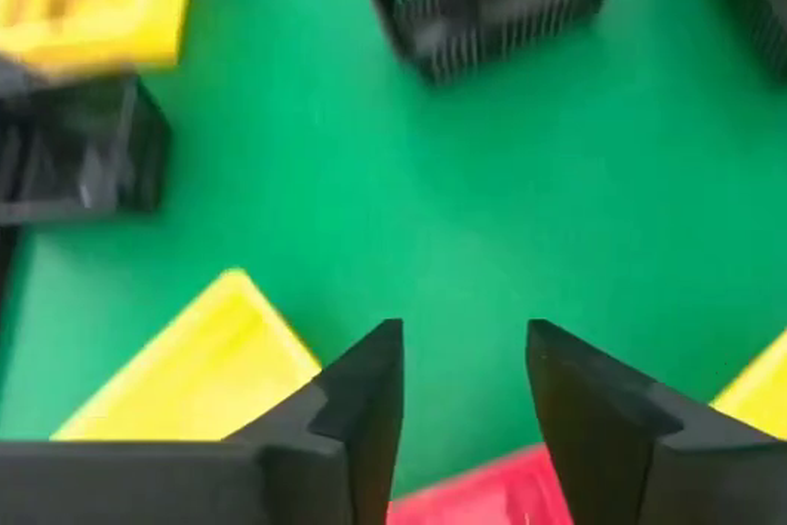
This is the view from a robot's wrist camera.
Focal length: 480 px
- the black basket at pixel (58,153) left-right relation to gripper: left
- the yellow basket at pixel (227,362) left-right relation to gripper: left
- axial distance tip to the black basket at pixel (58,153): 30.6 centimetres
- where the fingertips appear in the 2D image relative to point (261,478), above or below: above
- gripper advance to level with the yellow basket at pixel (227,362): 17.8 centimetres
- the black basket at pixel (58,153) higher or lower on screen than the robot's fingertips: higher
